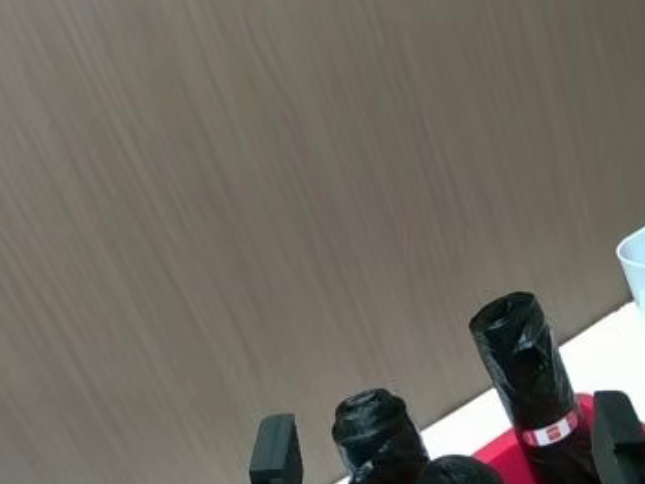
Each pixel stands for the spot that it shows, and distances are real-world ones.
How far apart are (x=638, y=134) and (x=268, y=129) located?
1.163ft

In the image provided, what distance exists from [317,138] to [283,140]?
0.027 m

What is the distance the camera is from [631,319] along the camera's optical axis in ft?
2.127

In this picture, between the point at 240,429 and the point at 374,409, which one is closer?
the point at 374,409

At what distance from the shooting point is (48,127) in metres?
0.486

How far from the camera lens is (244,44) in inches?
20.28

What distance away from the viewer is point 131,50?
492mm

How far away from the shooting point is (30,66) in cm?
47.6

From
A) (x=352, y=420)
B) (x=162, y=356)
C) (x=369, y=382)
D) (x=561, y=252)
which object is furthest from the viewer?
(x=561, y=252)

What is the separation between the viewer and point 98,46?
48.6 centimetres

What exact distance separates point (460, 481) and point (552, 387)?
13.2 cm

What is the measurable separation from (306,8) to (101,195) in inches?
7.67

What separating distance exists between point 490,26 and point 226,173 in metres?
0.246

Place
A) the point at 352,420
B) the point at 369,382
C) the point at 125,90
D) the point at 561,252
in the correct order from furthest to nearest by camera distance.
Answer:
1. the point at 561,252
2. the point at 369,382
3. the point at 125,90
4. the point at 352,420

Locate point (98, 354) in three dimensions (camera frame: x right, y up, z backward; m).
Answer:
(-0.152, -0.076, -0.523)

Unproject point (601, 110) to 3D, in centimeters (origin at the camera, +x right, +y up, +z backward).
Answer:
(25.4, 11.9, -62.6)

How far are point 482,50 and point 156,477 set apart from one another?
41.2 cm

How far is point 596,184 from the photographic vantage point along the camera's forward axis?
0.638m

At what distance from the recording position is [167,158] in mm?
513

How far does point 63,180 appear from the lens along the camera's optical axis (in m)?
0.495

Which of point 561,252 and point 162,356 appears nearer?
point 162,356

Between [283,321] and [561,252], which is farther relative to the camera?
[561,252]

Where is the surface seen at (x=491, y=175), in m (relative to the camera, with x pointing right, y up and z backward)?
(0.144, 0.057, -0.600)
